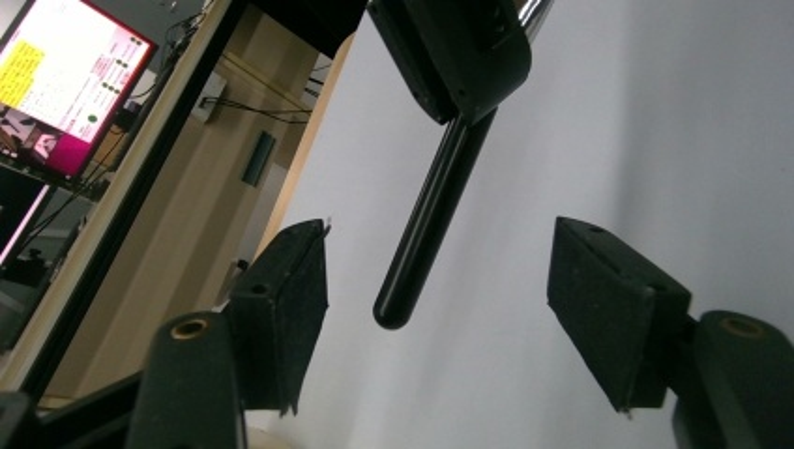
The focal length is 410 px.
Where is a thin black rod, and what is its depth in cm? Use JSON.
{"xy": [422, 234], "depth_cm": 12.3}
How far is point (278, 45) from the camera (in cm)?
159.8
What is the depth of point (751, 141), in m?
0.145
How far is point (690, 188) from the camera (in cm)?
15.3
